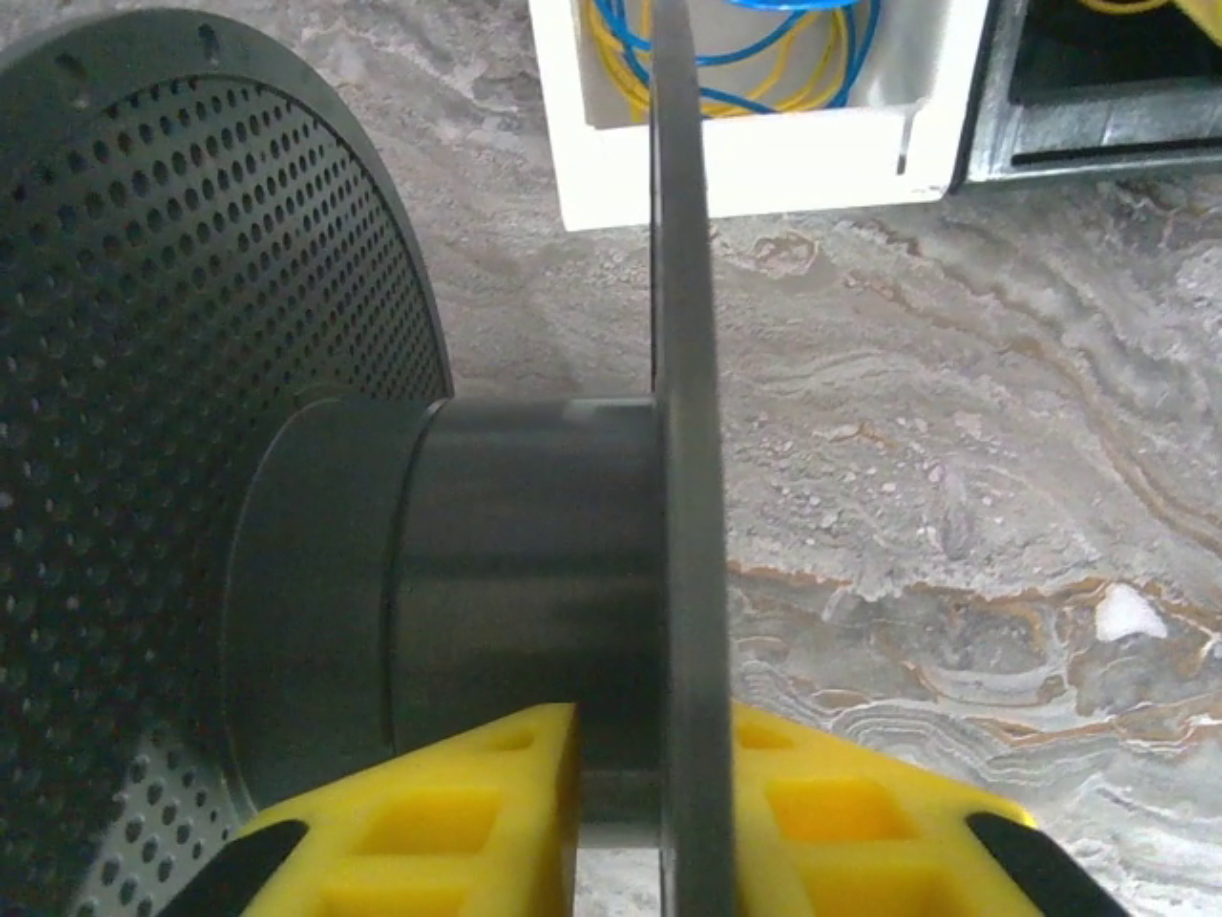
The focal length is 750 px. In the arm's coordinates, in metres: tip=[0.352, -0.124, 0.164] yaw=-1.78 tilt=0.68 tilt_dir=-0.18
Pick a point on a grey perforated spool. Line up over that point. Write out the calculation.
Grey perforated spool: pixel (210, 262)
Where the gripper would land: (631, 738)
Offset right in the picture: about -0.061 m
Offset up in the picture: about 0.067 m
Picture right, in the arm's axes = (cos(yaw), sin(yaw)) = (cos(-1.78), sin(-1.78)) = (-0.208, -0.978)
Picture up, in the arm's axes = (-sin(yaw), cos(yaw)) = (0.978, -0.208)
Move = offset right * picture right + offset up * picture up = -0.061 * (-0.208, -0.978) + 0.067 * (0.978, -0.208) = (0.078, 0.046) m
Goal = tip + move = (0.352, -0.124) + (0.078, 0.046) = (0.430, -0.078) m
Distance to move = sqrt(0.078^2 + 0.046^2) = 0.091 m
Lined up before moving (within 0.02 m)? 0.091 >= 0.02, so no
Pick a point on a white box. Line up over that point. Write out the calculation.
White box: pixel (884, 148)
Where the gripper would land: (631, 738)
Offset right in the picture: about 0.074 m
Offset up in the picture: about 0.156 m
Picture right, in the arm's axes = (cos(yaw), sin(yaw)) = (cos(-1.78), sin(-1.78)) = (-0.208, -0.978)
Picture up, in the arm's axes = (-sin(yaw), cos(yaw)) = (0.978, -0.208)
Move = offset right * picture right + offset up * picture up = 0.074 * (-0.208, -0.978) + 0.156 * (0.978, -0.208) = (0.137, -0.105) m
Goal = tip + move = (0.352, -0.124) + (0.137, -0.105) = (0.489, -0.229) m
Distance to move = sqrt(0.137^2 + (-0.105)^2) = 0.173 m
Lined up before moving (within 0.02 m)? 0.173 >= 0.02, so no
